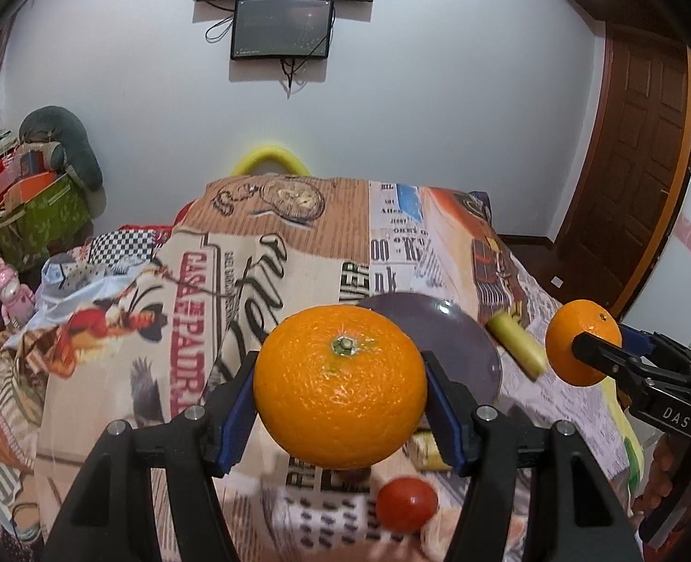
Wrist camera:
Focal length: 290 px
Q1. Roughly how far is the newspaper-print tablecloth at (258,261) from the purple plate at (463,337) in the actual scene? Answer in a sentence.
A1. I get 282 millimeters.

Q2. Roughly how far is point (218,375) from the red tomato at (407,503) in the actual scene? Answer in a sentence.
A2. I get 193 millimeters.

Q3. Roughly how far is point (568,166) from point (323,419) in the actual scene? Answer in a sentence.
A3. I get 2381 millimeters.

